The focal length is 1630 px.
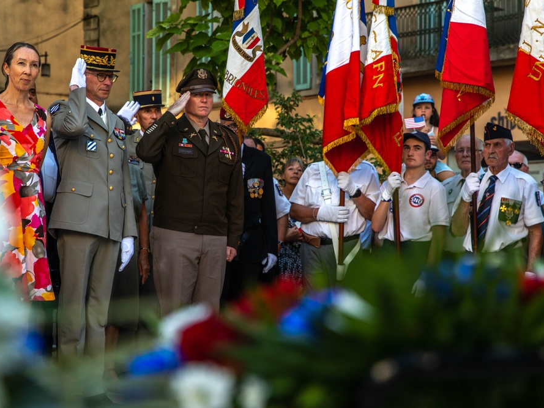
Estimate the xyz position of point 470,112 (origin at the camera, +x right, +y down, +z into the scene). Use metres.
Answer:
(1.60, -0.74, 13.13)

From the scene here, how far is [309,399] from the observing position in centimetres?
209

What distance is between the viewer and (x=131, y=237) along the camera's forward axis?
11.5 meters

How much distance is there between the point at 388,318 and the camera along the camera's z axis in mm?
2116

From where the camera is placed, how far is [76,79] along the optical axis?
442 inches

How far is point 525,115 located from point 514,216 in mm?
816

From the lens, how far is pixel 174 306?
483 cm

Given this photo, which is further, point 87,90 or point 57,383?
point 87,90

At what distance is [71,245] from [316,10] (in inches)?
315

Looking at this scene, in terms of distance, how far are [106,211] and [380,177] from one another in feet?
33.6

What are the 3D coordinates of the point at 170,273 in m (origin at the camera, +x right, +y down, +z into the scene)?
(-0.74, 0.51, 11.88)

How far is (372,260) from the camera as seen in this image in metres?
2.39

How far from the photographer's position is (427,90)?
35464 mm

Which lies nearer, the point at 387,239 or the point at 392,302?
the point at 392,302

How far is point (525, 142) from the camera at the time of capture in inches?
1255

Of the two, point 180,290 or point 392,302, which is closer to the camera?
point 392,302

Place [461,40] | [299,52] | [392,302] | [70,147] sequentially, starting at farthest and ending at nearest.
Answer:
[299,52] → [461,40] → [70,147] → [392,302]

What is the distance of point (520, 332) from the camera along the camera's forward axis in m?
2.22

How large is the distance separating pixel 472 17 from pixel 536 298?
432 inches

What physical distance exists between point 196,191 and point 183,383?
984 centimetres

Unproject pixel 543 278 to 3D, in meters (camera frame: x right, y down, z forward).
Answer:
(0.42, 0.12, 2.56)

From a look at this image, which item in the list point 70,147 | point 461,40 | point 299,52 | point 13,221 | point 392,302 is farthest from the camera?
point 299,52

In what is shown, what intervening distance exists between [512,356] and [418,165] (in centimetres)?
1145
